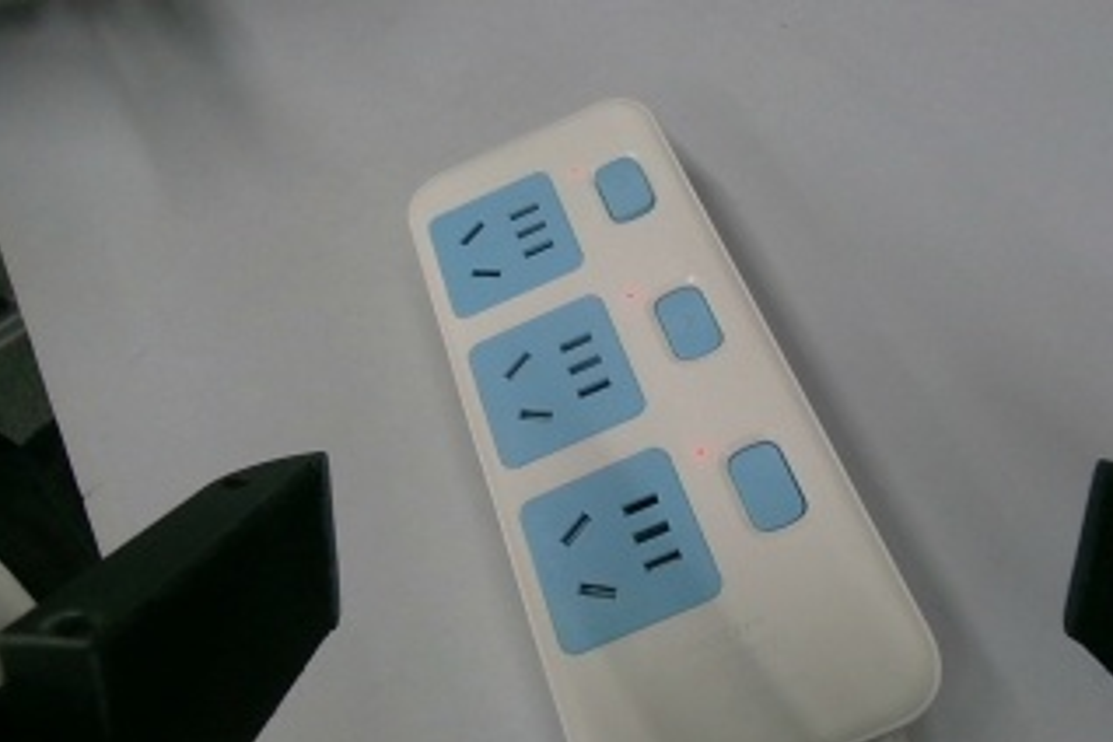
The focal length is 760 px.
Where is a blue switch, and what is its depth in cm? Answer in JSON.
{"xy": [761, 467], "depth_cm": 15.4}
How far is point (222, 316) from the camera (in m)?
0.241
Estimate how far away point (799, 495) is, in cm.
15.0
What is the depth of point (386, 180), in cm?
25.0
